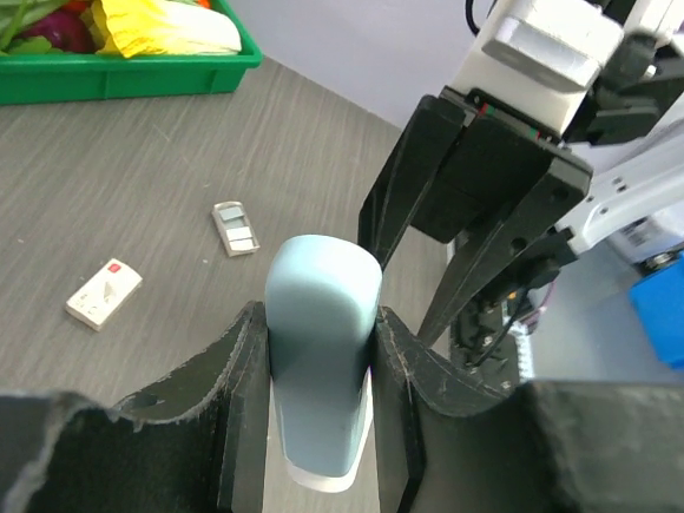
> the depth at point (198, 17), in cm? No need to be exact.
Approx. 52 cm.
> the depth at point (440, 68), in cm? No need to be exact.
Approx. 70 cm.
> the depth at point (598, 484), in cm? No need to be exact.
Approx. 3 cm.
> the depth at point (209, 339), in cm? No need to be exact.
Approx. 41 cm.
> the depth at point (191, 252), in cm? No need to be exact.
Approx. 44 cm.
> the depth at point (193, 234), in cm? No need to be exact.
Approx. 46 cm.
